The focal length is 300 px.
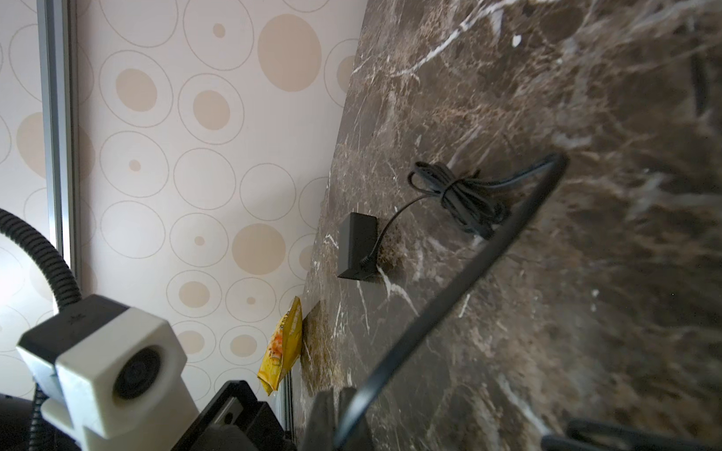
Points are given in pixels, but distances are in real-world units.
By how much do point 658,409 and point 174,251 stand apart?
2.065 ft

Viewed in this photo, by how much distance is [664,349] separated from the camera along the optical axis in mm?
78

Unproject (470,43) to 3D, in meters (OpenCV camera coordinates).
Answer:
(0.062, -0.098, 0.180)

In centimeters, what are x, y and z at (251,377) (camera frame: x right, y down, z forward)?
(-25.9, 33.4, 66.5)

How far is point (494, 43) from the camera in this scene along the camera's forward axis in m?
0.160

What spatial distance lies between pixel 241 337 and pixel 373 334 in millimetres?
500

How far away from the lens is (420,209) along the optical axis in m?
0.201

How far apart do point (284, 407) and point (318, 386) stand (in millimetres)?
236

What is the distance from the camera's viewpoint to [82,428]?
0.094 metres

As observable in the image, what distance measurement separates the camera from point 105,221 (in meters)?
0.490

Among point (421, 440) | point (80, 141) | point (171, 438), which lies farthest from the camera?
point (80, 141)

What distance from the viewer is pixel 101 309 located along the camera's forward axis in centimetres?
10.9

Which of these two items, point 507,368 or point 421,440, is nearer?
point 507,368

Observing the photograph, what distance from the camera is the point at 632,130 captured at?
95 millimetres

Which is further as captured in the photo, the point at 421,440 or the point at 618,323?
the point at 421,440

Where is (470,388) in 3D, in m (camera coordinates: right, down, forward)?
(0.048, 0.068, 0.133)

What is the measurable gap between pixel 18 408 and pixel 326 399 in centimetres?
18.2

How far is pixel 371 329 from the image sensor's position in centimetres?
24.2

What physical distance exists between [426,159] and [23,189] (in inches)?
25.24

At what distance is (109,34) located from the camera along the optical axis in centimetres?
42.1

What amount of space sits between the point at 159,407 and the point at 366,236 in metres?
0.167

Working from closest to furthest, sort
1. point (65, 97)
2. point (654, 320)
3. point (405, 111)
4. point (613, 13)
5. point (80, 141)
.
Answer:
point (654, 320)
point (613, 13)
point (405, 111)
point (65, 97)
point (80, 141)

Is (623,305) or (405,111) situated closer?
(623,305)
